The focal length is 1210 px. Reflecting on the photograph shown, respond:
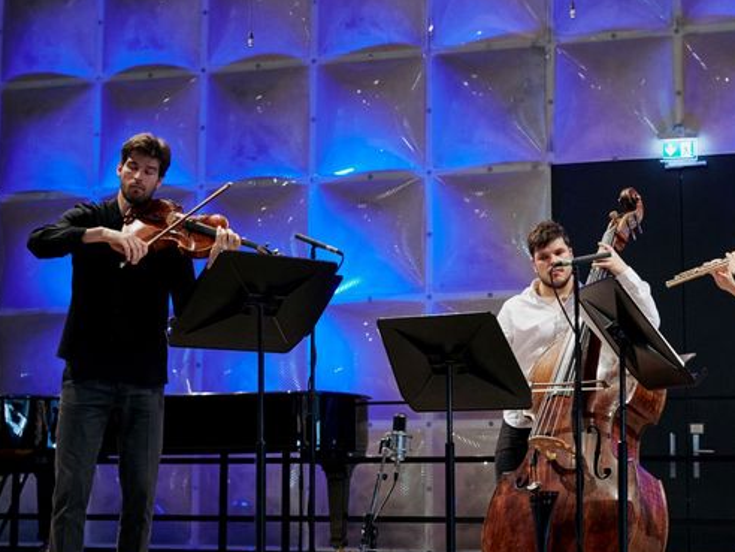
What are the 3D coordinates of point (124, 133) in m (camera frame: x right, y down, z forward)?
(-1.75, -1.03, 8.97)

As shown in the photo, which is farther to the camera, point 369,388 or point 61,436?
point 369,388

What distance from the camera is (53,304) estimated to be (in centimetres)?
899

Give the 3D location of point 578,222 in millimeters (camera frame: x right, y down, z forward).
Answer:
(1380, -352, 7840)

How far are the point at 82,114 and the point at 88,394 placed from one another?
5.10 metres

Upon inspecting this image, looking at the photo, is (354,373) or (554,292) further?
(354,373)

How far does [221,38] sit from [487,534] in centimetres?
551

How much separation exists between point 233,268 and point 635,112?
4.71 m

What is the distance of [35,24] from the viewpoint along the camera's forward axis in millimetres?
9285

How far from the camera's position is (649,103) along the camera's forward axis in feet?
25.6

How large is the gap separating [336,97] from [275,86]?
466 millimetres

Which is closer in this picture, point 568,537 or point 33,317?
point 568,537

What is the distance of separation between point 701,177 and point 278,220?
114 inches

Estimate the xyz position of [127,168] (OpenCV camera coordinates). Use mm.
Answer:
(-837, -378, 4346)

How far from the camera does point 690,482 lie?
7414 millimetres

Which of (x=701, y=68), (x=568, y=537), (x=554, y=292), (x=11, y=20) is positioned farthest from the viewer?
(x=11, y=20)

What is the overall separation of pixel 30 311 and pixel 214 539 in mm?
2176

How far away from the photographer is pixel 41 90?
30.3ft

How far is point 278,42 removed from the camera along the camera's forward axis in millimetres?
8663

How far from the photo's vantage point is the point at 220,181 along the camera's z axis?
28.4 ft

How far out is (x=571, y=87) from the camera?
7.98 m

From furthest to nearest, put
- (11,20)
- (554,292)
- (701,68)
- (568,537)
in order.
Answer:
(11,20), (701,68), (554,292), (568,537)

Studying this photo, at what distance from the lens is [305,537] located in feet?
26.4
